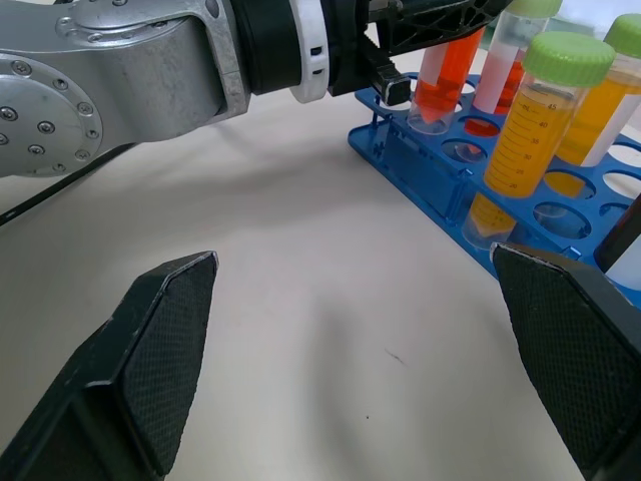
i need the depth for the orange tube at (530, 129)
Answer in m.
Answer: 0.191 meters
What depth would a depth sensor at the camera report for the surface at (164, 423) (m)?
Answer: 0.067 meters
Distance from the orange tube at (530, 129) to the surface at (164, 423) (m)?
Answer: 0.199 meters
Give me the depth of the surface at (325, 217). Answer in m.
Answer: 0.253 meters
